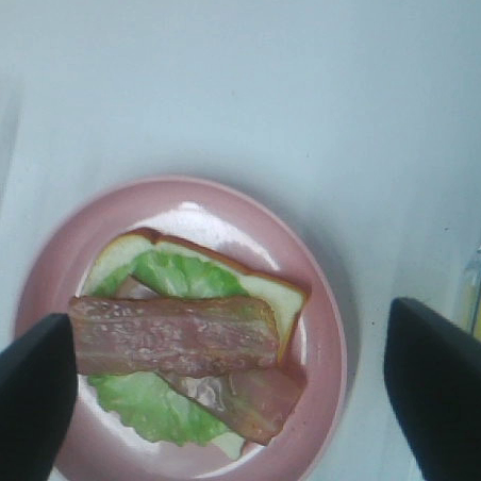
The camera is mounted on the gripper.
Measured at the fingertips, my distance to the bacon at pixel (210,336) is 0.197 meters.
